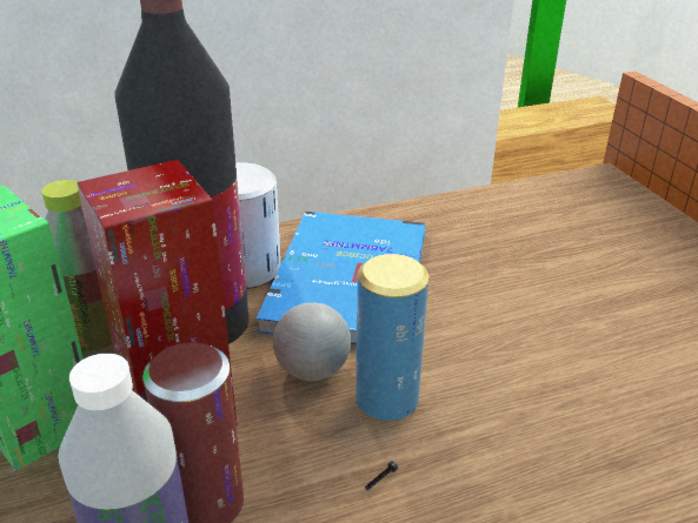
Q1. Report the point-to-point distance between the spot at pixel <318, 371> and the spot at pixel <281, 416>. (in centimetres) Number only.
A1. 4.7

Q2. Camera-to-box near <155, 262> range in centimetres? Number only.
A2. 48.8

Q3. What is the depth value of the spot at pixel <224, 138> in centimetres? Number only.
A3. 59.0

Q4. Next, the distance between the box near <155, 262> and the can near <200, 429>. (in centimetres) Number only.
A4. 11.2

Q5. Which is farther out, the bottle near <120, 460> or the spot at pixel <318, 371>?
A5. spot at pixel <318, 371>

Q6. How much farther away does the spot at pixel <412, 319> sit than the spot at pixel <204, 423> in centimetres? Number only.
A6. 9.0

Q7. Does the can near <200, 429> appear closer to the camera than the spot at pixel <281, 416> in this picture? (Y/N)
A7. Y

Q8. Which is the closer of the two, the spot at pixel <257, 98> or the spot at pixel <46, 384>?
A8. spot at pixel <46, 384>

